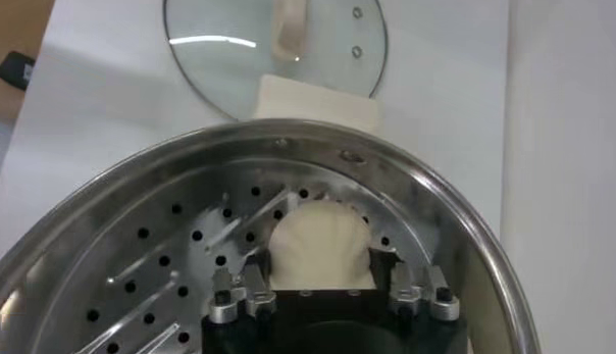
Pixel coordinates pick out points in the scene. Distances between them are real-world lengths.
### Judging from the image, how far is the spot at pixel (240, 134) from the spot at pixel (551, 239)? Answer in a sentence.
The actual distance between the spot at pixel (240, 134) and the spot at pixel (551, 239) is close to 42.3 centimeters.

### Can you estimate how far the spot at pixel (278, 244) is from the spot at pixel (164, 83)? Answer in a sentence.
The direct distance between the spot at pixel (164, 83) and the spot at pixel (278, 244) works out to 25.4 centimeters.

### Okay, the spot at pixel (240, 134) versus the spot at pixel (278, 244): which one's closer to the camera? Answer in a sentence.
Depth-wise, of the spot at pixel (240, 134) and the spot at pixel (278, 244), the nearer is the spot at pixel (240, 134).

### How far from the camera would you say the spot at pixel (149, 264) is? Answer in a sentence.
The camera sees the spot at pixel (149, 264) at a depth of 21.2 centimeters.

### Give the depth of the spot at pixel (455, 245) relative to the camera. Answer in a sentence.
The depth of the spot at pixel (455, 245) is 21.7 centimeters.

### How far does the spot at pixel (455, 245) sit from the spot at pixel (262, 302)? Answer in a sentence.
The distance separating the spot at pixel (262, 302) and the spot at pixel (455, 245) is roughly 13.5 centimeters.

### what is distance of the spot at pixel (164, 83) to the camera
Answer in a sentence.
The spot at pixel (164, 83) appears at a camera distance of 37.7 centimeters.

